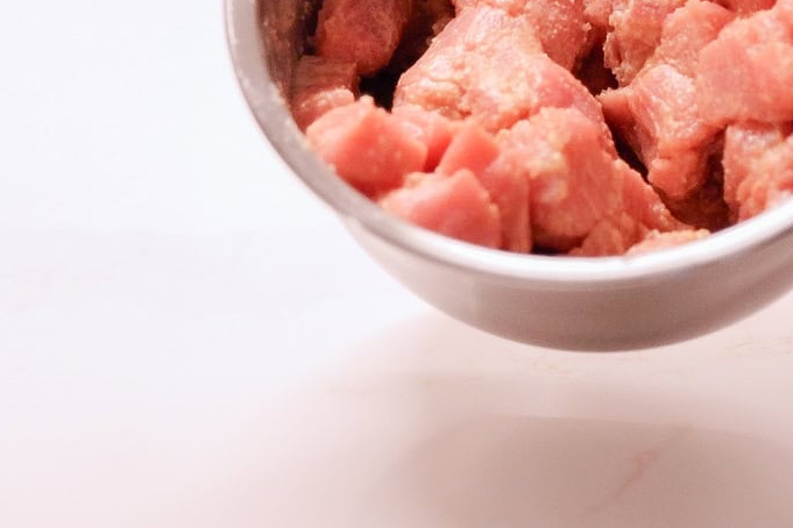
**Could you estimate how far the cubed raw meat near (635, 5) is from the camera?**
65.6 centimetres

**How much more remote from the camera is the spot at pixel (687, 376) than the spot at pixel (361, 127)?**
11.4 centimetres

**How far back from the lens is the pile of meat in bowl near (609, 47)?**
67.0 centimetres

**Does the pink meat cube near (491, 75) fall at a range of less than 50 centimetres from the camera? Return a boolean.**
false

**What's the depth to the spot at pixel (646, 222)?**
63.2 centimetres

**Find the depth of the spot at pixel (98, 270).**
75.5 centimetres

